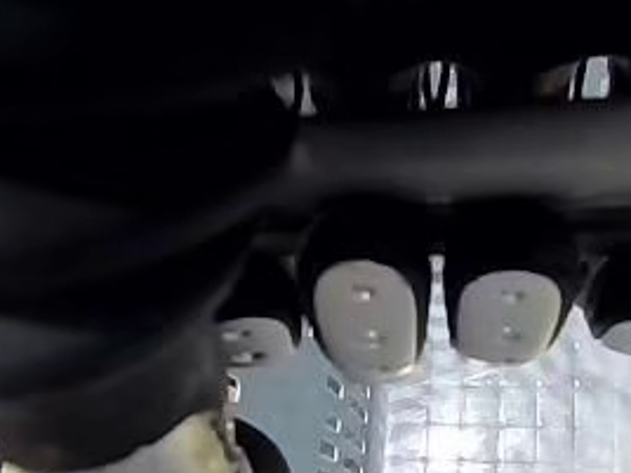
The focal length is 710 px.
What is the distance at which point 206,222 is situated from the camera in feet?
0.194

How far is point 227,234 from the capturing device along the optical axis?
0.208ft

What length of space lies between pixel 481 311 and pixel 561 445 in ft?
0.840

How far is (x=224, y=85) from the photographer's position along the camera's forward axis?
0.054 m

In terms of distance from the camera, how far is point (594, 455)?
0.980ft

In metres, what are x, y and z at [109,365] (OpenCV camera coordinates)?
(-0.018, 0.011, 0.062)

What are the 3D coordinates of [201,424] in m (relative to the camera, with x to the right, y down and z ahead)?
(-0.012, 0.020, 0.075)

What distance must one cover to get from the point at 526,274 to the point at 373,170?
0.021 meters

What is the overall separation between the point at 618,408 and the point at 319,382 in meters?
0.139

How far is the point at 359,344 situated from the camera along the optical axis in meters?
0.088

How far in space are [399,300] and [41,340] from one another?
0.128ft

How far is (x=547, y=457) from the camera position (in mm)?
306

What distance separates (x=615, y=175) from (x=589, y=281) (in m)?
0.016

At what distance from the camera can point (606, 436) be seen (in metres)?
0.301

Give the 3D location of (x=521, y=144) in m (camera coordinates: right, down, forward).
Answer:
(0.023, -0.010, 0.080)

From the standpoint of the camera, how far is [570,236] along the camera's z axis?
0.083m

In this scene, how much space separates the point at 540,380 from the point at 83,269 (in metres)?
0.298

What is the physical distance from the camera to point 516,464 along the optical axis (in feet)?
1.014
